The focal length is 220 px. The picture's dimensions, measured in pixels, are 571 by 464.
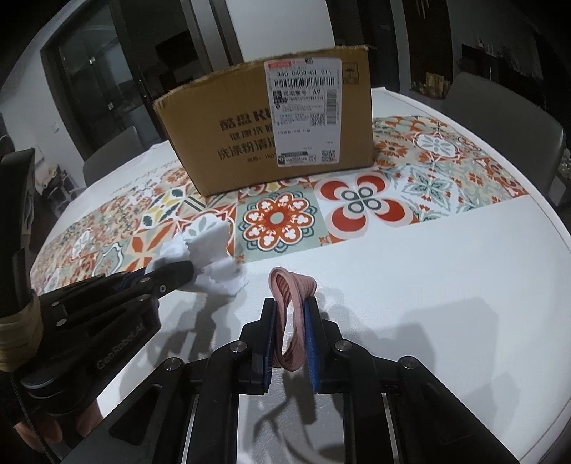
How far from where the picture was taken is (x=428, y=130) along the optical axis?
1.000 feet

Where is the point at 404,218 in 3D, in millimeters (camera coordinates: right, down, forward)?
(112, -26, 192)

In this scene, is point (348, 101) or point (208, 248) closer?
point (208, 248)

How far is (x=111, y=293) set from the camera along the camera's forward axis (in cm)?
11.1

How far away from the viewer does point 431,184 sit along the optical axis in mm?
215

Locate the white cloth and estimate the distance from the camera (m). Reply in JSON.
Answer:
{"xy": [211, 257], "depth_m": 0.161}

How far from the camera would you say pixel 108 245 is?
11.08 inches

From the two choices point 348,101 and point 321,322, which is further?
point 348,101

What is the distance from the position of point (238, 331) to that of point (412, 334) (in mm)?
129

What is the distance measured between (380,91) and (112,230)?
0.79m

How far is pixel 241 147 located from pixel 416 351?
0.25 metres

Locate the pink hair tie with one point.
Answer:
(291,296)

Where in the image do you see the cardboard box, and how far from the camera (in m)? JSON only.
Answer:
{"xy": [271, 129], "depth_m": 0.210}

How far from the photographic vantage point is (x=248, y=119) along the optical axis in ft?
0.65

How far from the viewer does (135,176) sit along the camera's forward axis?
1.490 ft

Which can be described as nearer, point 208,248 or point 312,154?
point 208,248

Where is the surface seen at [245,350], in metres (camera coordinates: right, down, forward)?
(-0.016, 0.038, 0.072)

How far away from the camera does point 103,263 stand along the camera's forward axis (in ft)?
0.83

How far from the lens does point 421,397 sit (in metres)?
0.05

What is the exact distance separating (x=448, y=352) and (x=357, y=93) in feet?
0.80
